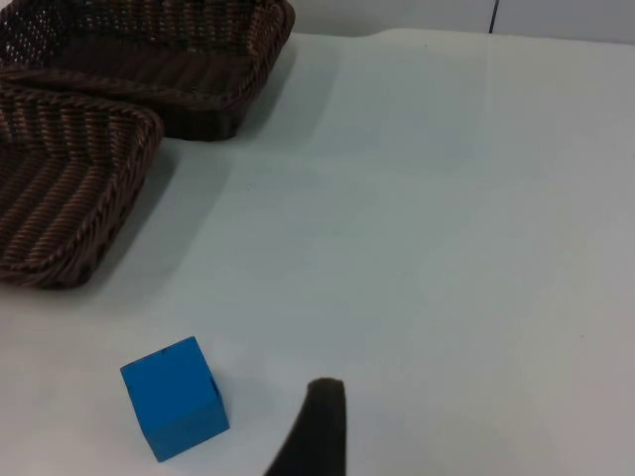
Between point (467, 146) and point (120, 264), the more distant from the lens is point (467, 146).
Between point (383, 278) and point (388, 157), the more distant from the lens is point (388, 157).
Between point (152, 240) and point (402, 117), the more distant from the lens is point (402, 117).
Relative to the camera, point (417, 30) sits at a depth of 0.721 m.
